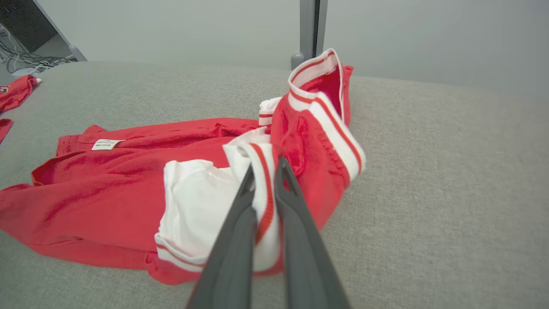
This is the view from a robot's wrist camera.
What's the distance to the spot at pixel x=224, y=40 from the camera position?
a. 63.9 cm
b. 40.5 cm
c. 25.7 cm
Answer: a.
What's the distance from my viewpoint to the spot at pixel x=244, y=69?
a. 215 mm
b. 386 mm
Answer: b.
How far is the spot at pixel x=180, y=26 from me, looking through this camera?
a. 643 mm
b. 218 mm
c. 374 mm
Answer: a.
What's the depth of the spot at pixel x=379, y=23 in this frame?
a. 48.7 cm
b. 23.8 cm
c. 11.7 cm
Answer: a.
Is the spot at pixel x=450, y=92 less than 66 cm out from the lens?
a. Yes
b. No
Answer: a.
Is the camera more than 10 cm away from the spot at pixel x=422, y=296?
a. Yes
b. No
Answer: a.
